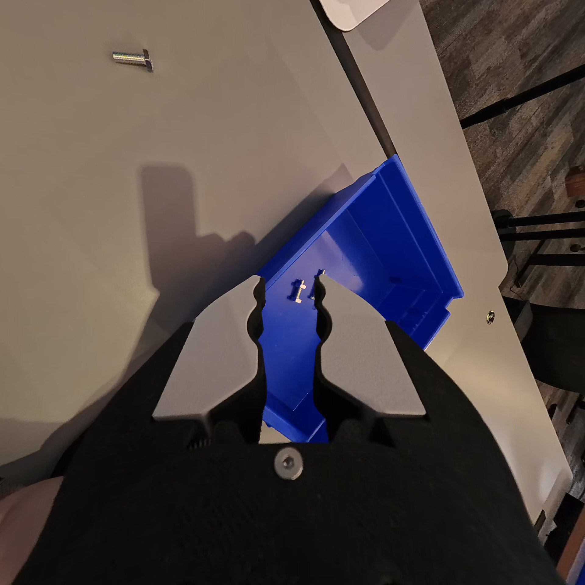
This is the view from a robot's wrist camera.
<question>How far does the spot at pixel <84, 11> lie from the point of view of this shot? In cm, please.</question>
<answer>21.1 centimetres</answer>
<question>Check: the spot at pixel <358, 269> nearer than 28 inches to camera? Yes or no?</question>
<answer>yes</answer>
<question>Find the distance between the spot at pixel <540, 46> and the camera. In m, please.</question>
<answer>1.690 metres</answer>
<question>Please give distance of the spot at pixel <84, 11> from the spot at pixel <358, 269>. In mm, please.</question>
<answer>384 millimetres</answer>
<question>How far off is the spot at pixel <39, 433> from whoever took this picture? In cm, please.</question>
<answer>23.8 centimetres</answer>
